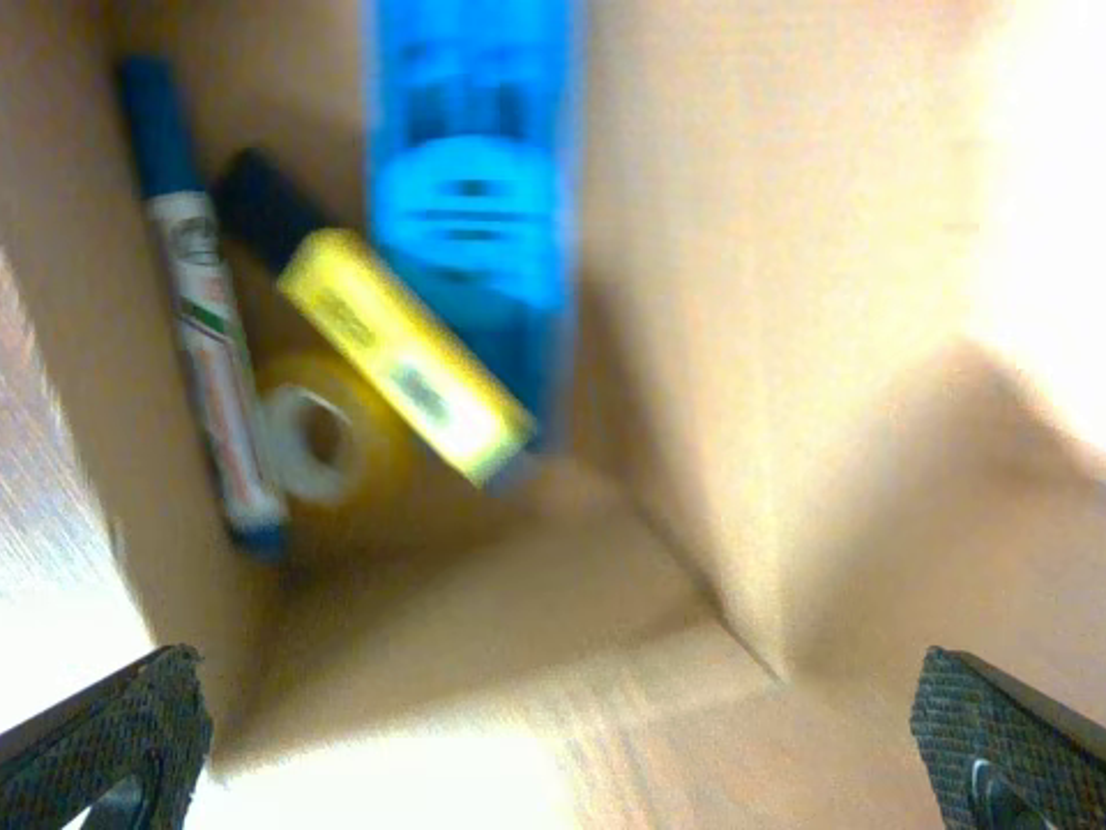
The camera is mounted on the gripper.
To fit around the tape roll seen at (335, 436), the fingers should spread 40 millimetres.
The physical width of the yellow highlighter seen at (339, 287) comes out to 27 millimetres.
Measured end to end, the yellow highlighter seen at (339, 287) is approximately 120 millimetres.
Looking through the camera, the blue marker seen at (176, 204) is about 207 millimetres away.
